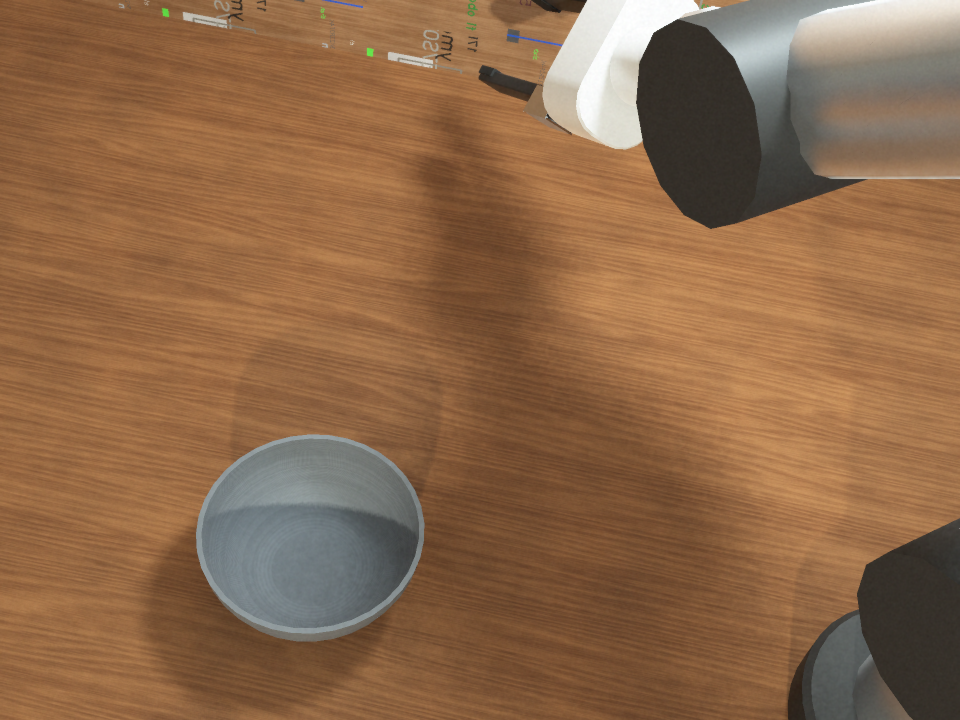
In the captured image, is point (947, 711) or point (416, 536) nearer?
point (947, 711)

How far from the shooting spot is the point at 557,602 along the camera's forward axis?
0.708 metres

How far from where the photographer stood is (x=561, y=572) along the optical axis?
720 millimetres

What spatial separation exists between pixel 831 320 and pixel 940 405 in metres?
0.097

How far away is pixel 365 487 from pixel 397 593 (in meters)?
0.089

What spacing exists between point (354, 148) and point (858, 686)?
54.3 cm

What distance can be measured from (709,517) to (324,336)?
285 mm

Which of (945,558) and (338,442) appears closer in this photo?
(945,558)

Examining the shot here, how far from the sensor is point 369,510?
0.717 meters

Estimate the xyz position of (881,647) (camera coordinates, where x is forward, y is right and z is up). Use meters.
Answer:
(0.569, 0.192, -0.138)

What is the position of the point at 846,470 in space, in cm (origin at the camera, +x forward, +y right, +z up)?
(78.4, 24.2, -7.3)

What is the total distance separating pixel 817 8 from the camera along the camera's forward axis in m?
0.536

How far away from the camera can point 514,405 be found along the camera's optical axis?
0.794 m

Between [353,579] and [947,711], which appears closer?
[947,711]

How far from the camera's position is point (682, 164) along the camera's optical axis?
0.572 meters

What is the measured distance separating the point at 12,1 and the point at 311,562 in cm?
60.1

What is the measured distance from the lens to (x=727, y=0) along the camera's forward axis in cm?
89.7

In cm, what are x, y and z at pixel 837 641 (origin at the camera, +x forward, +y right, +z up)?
(66.9, 20.2, -15.9)

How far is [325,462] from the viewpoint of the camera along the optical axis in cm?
71.6

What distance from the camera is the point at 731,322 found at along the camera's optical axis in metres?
0.855

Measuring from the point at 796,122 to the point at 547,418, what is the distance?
324 millimetres
